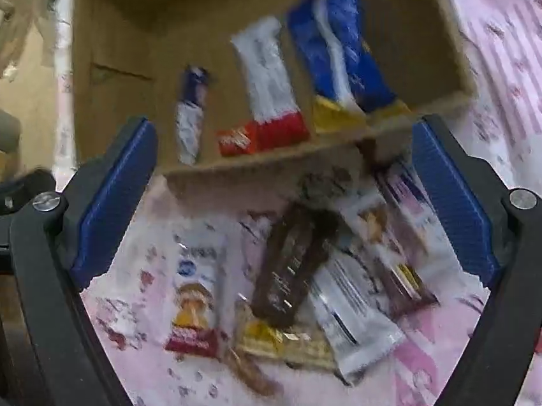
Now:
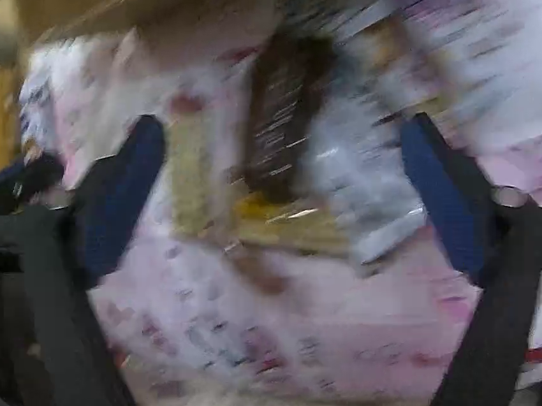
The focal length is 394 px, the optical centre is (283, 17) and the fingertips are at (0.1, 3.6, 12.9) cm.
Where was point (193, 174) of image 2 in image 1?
[208, 295]
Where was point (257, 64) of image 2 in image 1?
[274, 225]
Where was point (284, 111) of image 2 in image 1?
[295, 260]
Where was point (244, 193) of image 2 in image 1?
[253, 317]
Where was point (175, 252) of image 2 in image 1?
[181, 357]
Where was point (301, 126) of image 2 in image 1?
[309, 271]
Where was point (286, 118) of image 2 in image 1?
[297, 264]
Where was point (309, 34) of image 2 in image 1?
[322, 206]
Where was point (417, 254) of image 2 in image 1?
[389, 370]
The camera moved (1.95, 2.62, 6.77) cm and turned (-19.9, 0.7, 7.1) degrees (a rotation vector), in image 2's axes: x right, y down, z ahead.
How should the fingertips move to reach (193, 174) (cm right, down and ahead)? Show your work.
In image 1: (208, 295)
Lens distortion: noticeable, but triangulation still works here
Corrected for the turn = (208, 295) rotated by (19.9, -0.7, -7.1) degrees = (237, 131)
Parallax in x = 237 − 193 = 44 px
Pixels from centre = 237 − 283 = -46 px
Depth = (focal length × move right − pixels from centre × move ahead) ÷ parallax = (394 × 1.95 − (-46) × 6.77) ÷ 44 = (768.3 − (-311.42)) ÷ 44 = 1079.72 ÷ 44 = 24.5 cm
Right of the camera ≈ -6.1 cm
Down from the camera ≈ 10.6 cm
From the fingertips = (right, down, depth) − fingertips = (-6.1, 10.6, 24.5) − (0.1, 3.6, 12.9) = (-6.2, 7.0, 11.6) cm
Would the fingertips close on that exact spot? no
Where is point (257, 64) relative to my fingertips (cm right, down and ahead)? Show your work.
In image 1: (274, 225)
Lens distortion: too large to triangulate
Depth ≈ 21.8 cm
Right of the camera = (x − centre x) × depth ÷ focal length = (257 − 283) × 21.8 ÷ 394 = -1.4 cm
Down from the camera = (y − centre y) × depth ÷ focal length = (64 − 17) × 21.8 ÷ 394 = 2.6 cm
From the fingertips = (right, down, depth) − fingertips = (-1.4, 2.6, 21.8) − (0.1, 3.6, 12.9) = (-1.5, -1.0, 8.9) cm
Would the fingertips close on that exact spot? no
